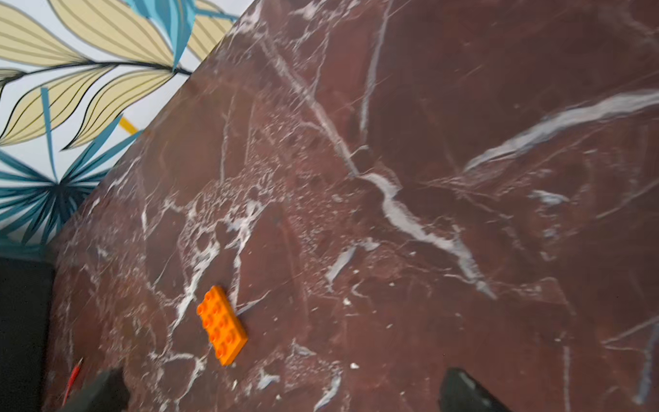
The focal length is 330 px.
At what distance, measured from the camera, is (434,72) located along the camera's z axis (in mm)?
253

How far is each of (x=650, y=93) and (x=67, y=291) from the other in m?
0.777

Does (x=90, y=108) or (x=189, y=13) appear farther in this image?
(x=90, y=108)

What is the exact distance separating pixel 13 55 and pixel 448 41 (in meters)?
0.526

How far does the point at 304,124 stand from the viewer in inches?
12.29

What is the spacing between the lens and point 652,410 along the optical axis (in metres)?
0.166

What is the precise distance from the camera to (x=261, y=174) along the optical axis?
330mm

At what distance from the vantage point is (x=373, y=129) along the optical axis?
0.270m

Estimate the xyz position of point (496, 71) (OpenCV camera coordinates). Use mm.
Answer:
(106, -82, 230)

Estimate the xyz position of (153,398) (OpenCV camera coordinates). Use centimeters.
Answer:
(-20.0, 20.5, 34.9)

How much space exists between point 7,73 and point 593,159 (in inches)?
24.82

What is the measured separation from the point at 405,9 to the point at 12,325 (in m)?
0.765

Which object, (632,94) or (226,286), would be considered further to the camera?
(226,286)

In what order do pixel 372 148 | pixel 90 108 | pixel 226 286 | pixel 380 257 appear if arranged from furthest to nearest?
pixel 90 108, pixel 226 286, pixel 372 148, pixel 380 257

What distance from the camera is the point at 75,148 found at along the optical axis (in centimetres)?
51.5

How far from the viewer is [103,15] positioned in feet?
1.240

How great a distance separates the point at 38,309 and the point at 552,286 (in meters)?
0.788

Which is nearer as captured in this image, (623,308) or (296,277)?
(623,308)

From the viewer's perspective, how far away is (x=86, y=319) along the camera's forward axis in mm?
483

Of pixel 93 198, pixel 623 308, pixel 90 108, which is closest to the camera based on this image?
pixel 623 308

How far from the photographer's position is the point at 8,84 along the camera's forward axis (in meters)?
0.397

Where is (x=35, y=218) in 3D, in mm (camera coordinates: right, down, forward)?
(-632, 26, 613)

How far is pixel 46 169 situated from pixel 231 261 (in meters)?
0.479
